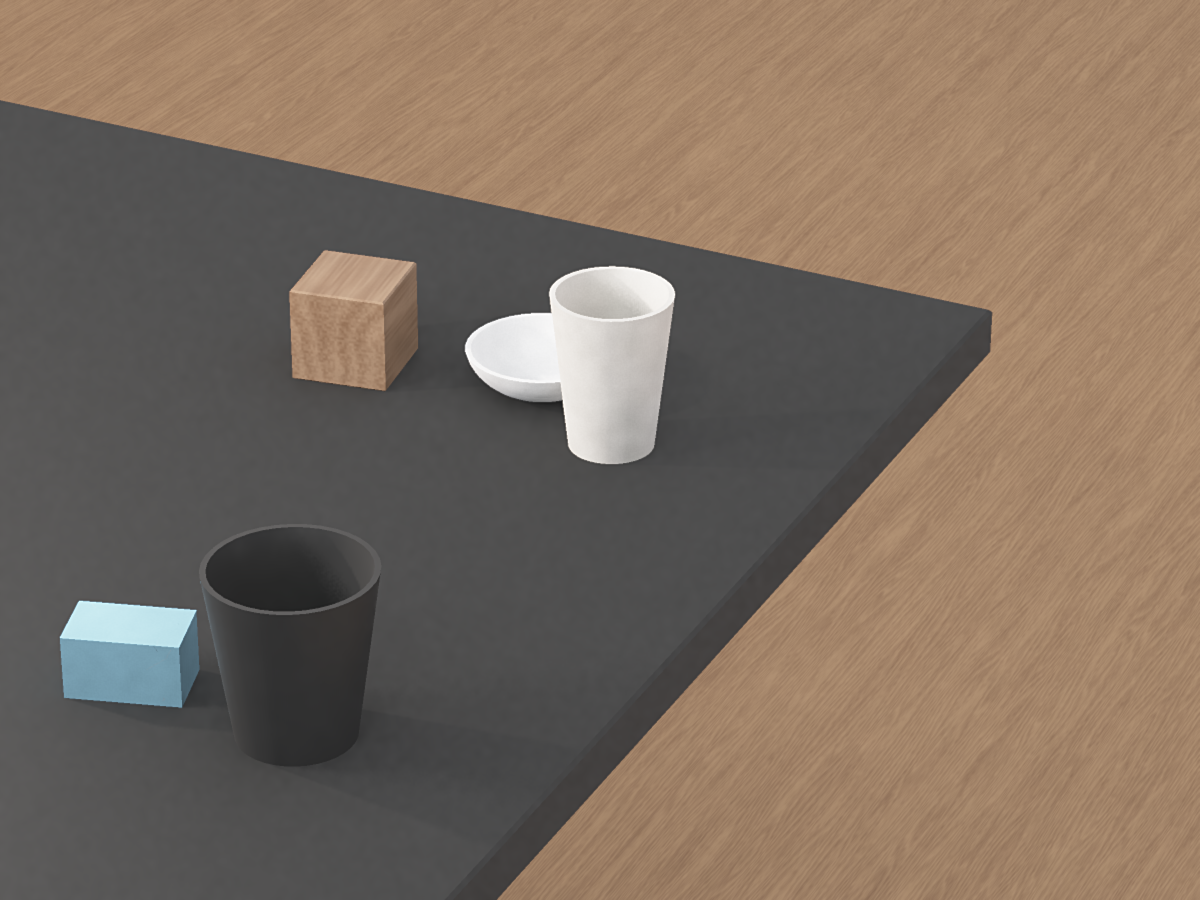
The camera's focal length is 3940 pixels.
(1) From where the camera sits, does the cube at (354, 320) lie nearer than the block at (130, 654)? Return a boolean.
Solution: false
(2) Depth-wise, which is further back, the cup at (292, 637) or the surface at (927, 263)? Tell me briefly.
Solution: The surface at (927, 263) is the farther one.
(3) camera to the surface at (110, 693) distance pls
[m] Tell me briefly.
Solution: I'd estimate 1.90m.
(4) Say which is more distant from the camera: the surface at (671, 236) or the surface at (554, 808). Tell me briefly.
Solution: The surface at (671, 236) is further.
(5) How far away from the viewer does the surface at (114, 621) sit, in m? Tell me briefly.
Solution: It's roughly 1.91m from the lens.
